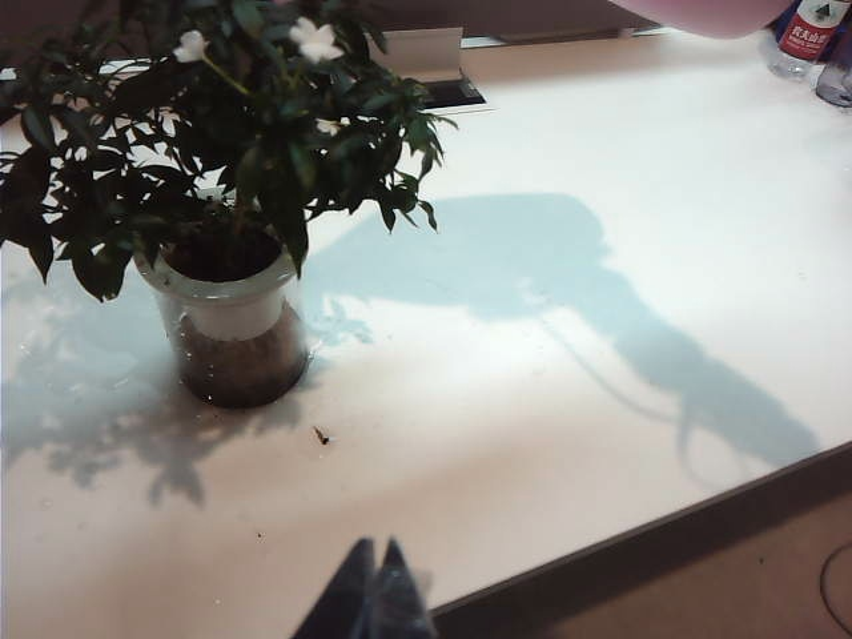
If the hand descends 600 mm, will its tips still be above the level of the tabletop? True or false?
False.
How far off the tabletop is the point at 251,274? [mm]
130
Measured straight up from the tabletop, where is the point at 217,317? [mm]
103
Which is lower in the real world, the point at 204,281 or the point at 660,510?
point at 660,510
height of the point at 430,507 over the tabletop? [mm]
0
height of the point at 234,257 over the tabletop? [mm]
137
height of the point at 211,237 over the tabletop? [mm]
148
